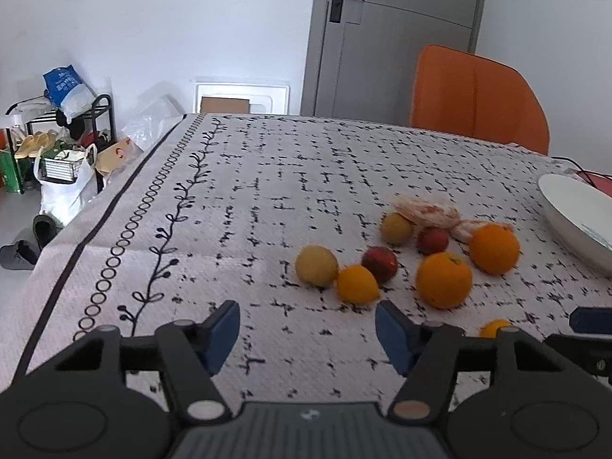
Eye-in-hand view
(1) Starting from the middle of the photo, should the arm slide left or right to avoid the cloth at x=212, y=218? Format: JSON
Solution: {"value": "right"}
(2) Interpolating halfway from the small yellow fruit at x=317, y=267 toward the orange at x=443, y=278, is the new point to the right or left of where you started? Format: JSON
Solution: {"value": "right"}
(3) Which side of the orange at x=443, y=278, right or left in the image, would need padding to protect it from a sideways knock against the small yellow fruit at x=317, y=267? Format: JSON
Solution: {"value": "left"}
